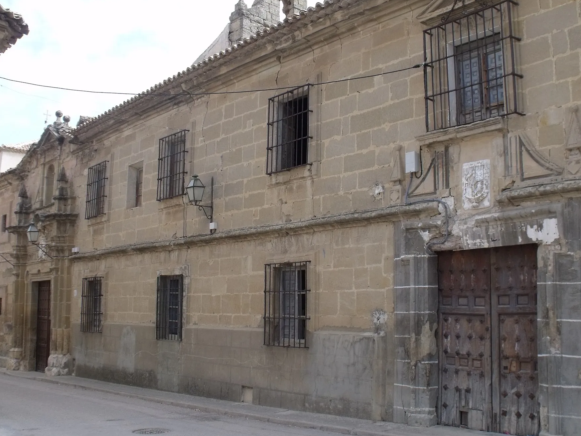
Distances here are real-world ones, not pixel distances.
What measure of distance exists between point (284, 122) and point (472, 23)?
12.2 feet

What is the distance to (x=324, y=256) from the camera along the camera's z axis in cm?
974

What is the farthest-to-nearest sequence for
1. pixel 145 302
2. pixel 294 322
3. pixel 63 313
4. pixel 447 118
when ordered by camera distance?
pixel 63 313
pixel 145 302
pixel 294 322
pixel 447 118

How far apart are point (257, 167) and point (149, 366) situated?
4.93 m

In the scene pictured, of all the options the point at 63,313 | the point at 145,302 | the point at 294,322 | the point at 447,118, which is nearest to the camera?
the point at 447,118

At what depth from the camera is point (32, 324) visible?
18.4m

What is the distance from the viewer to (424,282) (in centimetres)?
836

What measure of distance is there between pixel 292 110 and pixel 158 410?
5.29m

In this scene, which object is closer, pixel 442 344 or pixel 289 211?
pixel 442 344

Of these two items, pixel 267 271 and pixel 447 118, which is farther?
pixel 267 271

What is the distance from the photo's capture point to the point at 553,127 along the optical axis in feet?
23.8

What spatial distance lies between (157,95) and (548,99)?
8519mm

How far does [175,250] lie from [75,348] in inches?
196

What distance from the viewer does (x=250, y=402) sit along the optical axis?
10.8m

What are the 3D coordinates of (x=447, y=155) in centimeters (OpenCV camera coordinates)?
(194, -77, 825)

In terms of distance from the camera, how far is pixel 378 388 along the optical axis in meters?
8.65

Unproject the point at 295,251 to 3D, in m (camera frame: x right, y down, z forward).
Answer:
(0.08, 0.51, 10.23)

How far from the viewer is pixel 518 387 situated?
746 centimetres

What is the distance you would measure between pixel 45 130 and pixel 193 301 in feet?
29.2

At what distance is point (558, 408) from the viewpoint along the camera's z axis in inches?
266

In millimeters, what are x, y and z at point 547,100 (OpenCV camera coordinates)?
(2827, -1291, 7336)

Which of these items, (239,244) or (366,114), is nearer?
(366,114)

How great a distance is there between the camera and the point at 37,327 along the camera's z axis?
18.5 m
